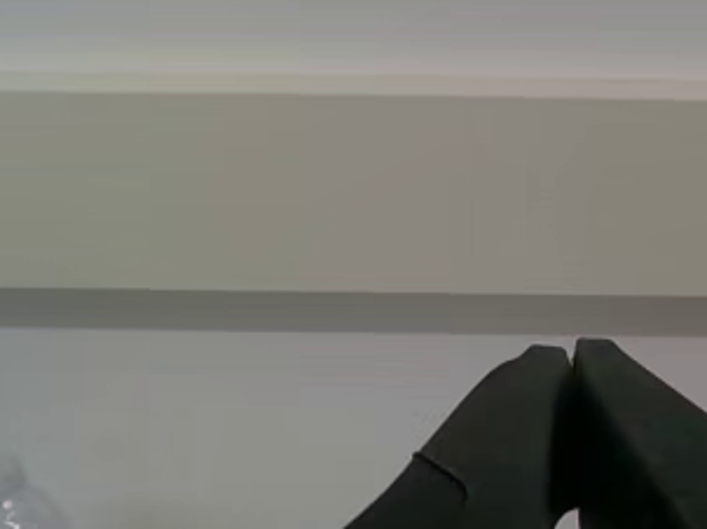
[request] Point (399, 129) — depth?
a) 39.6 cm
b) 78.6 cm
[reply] a)
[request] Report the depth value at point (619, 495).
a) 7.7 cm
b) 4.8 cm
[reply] a)
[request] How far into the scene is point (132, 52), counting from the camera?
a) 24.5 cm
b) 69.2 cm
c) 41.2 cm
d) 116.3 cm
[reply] c)
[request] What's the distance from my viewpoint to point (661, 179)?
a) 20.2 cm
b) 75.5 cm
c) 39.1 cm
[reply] c)
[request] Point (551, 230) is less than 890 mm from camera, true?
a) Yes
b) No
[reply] a)
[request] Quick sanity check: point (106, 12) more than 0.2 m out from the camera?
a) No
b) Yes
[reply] b)
